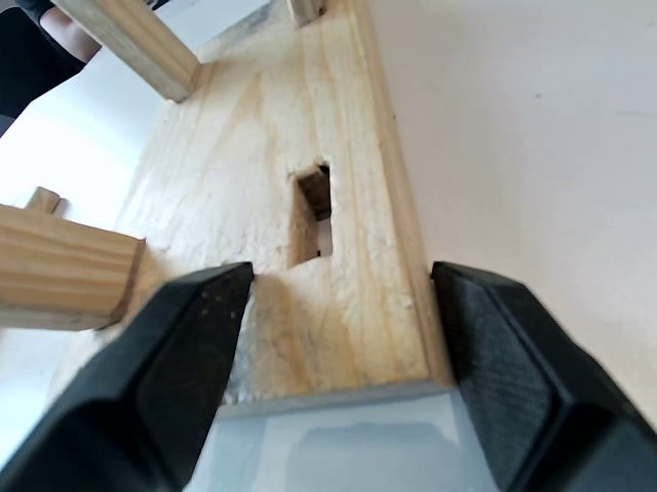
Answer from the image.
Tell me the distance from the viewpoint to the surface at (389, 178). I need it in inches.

3.9

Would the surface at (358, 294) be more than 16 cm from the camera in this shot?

No.

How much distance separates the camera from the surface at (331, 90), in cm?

12.8

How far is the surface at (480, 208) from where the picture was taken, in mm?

97

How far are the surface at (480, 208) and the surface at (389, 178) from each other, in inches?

1.2

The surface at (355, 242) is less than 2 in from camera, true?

No.

